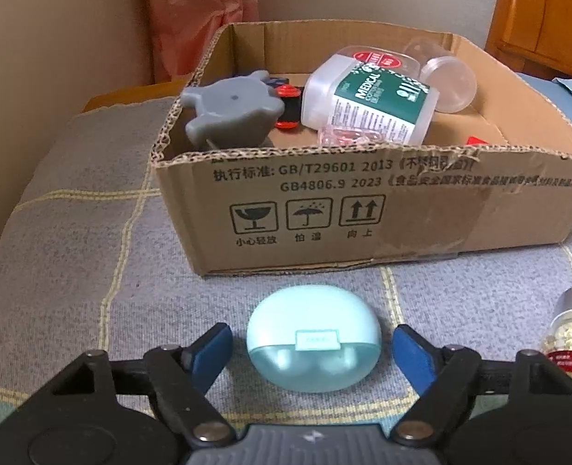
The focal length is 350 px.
How far into the scene is the point at (285, 244), counting from the camera?
=> 16.8 centimeters
How far into the scene is the point at (289, 400), counting from the camera?
=> 14.1 centimeters
How far into the scene is the point at (544, 85), counting from the camera?
=> 70.5 centimeters
How far into the scene is the point at (348, 339), counting from the camera?
=> 13.4 centimeters
How far into the scene is the point at (455, 58), counting from the camera?
=> 24.8 centimeters
How far into the scene is the point at (447, 308), counting from the camera?
=> 16.9 centimeters
